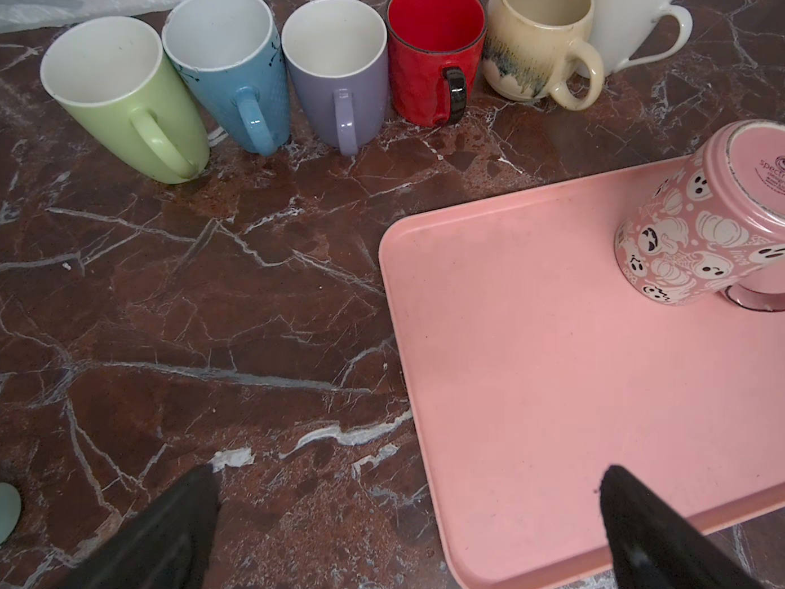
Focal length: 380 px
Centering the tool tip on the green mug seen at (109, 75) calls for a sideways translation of 245 mm left.
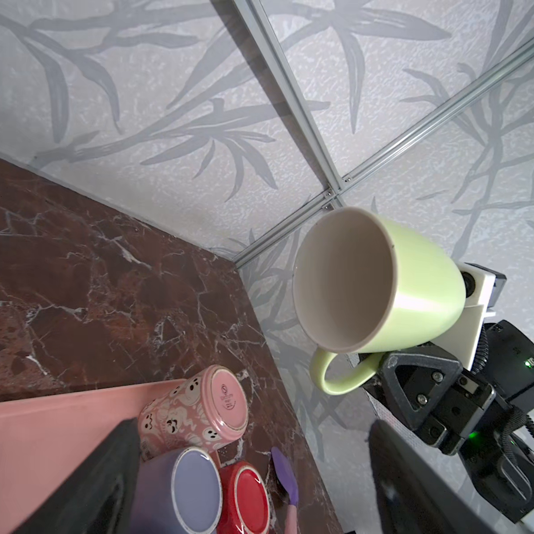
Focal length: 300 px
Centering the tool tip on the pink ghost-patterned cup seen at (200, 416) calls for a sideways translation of 63 mm left.
